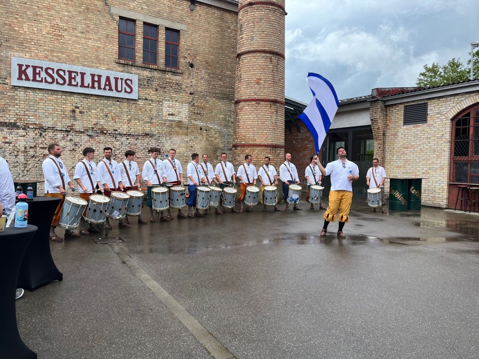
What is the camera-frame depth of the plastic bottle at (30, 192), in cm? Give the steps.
Edges: (29, 183), (29, 200)
Physical span parallel to the image plane ≈ 20.4 cm
Span in the image = 200 − 183 = 17 px
Focal length ≈ 370 px
Distance = focal length × physical span ÷ span in the image = 370 × 20.4 ÷ 17 = 444.0 cm
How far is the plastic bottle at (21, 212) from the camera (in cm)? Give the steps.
Edges: (22, 193), (20, 228)
Physical span parallel to the image plane ≈ 31.5 cm
Span in the image = √((22 − 20)² + (228 − 193)²) = 35 px
Distance = focal length × physical span ÷ span in the image = 370 × 31.5 ÷ 35 = 333.0 cm
